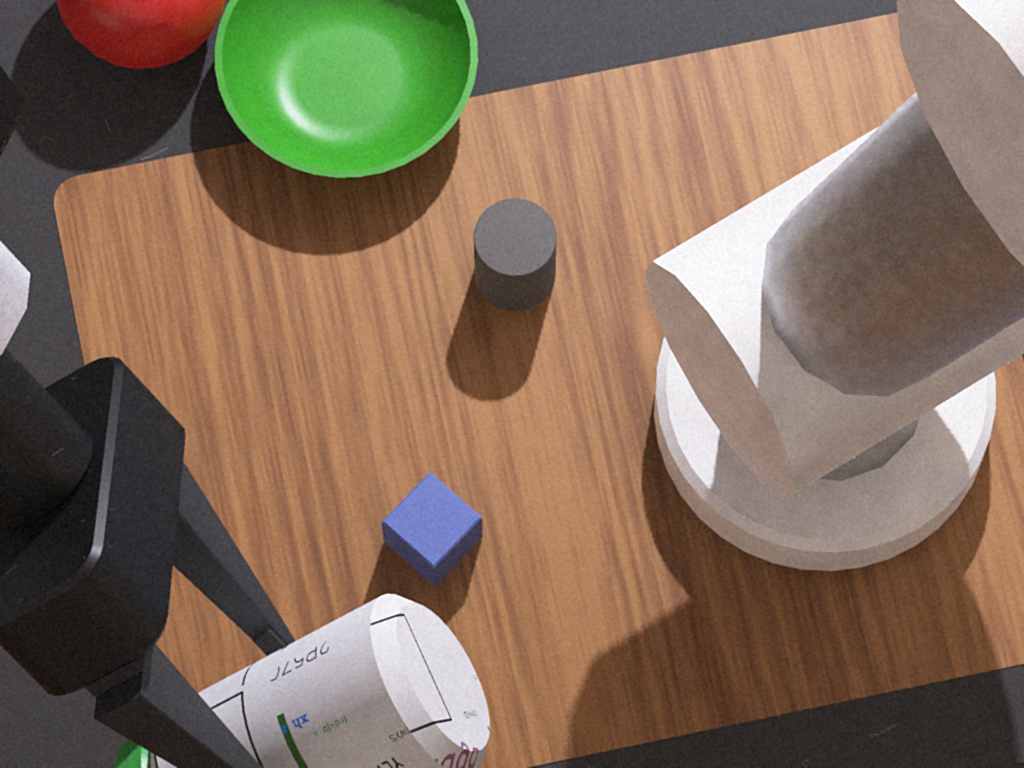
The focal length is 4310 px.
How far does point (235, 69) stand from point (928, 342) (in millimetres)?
439

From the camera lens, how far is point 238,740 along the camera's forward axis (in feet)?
4.522

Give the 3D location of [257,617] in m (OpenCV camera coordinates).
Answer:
(-0.085, 0.078, 1.440)

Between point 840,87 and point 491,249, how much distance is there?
6.96 inches

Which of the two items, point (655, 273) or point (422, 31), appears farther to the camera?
point (422, 31)

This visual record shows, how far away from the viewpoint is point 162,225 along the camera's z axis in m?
1.799

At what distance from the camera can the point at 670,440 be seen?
173.5 cm

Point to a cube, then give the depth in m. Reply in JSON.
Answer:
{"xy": [432, 529], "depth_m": 1.727}

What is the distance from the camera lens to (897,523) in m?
1.721

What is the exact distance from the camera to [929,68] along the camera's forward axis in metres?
1.191

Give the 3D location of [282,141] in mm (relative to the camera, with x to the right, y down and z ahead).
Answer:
(-96, -101, 1796)

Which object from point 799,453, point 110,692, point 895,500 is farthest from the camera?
point 895,500

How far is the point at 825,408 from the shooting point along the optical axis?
5.246 feet

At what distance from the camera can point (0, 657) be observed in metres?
1.741

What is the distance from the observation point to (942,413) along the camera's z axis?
5.695 feet

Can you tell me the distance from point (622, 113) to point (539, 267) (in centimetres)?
10.1

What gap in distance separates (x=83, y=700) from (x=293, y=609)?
92 mm

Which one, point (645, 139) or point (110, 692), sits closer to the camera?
point (110, 692)
